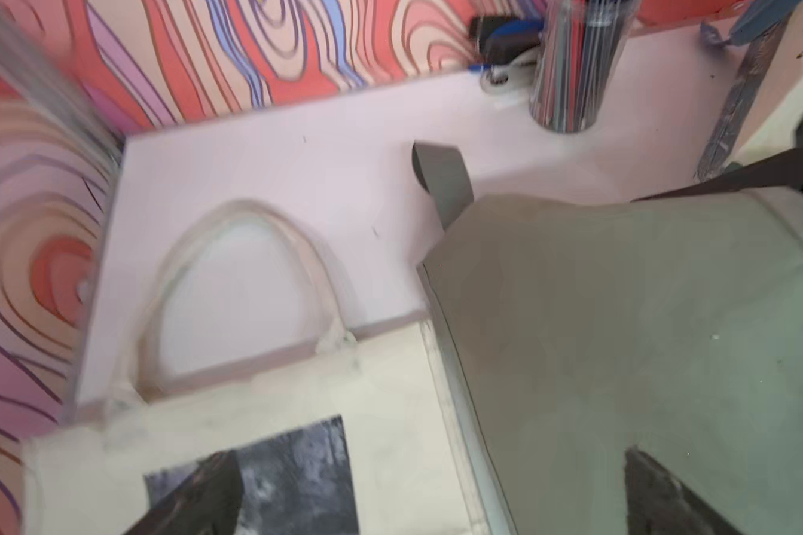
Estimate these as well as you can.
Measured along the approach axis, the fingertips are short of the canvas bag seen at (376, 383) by 8.1 inches.
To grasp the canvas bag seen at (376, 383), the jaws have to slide left.
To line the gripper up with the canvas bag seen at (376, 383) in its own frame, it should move 1.7 inches to the left and 6.8 inches down.
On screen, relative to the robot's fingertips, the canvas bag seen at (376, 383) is higher.
